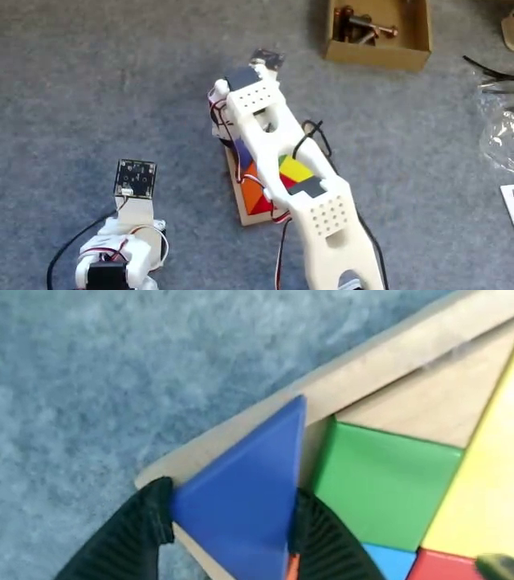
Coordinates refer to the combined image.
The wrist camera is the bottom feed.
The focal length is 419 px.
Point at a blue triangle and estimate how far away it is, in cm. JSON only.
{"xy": [245, 504], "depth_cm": 11.0}
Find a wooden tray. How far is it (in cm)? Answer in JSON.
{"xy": [399, 350], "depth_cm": 10.3}
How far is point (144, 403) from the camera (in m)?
0.12
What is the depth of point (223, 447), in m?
0.11
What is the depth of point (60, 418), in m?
0.12
